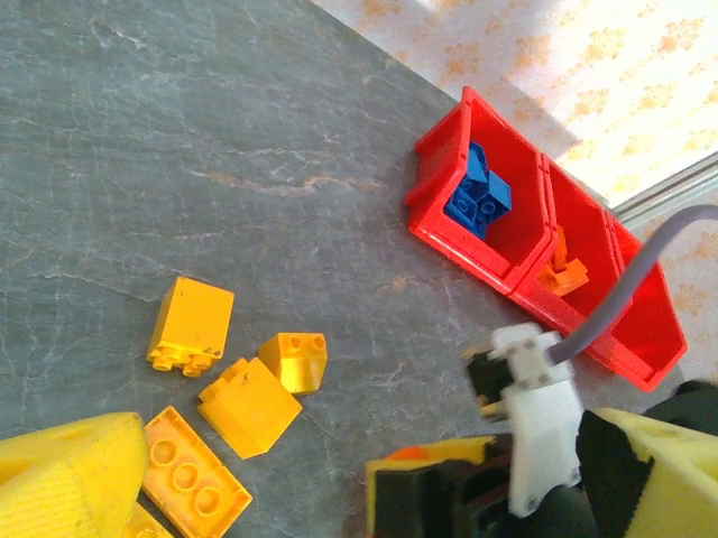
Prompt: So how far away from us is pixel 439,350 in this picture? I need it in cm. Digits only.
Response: 37.2

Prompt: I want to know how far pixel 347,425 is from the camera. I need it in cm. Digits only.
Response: 28.9

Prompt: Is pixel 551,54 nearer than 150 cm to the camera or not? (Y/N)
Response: Y

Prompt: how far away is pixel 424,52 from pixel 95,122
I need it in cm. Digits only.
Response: 45.3

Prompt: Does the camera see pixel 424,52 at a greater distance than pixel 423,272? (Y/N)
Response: Y

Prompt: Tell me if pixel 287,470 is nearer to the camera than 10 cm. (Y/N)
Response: N

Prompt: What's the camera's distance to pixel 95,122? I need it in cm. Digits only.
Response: 27.9

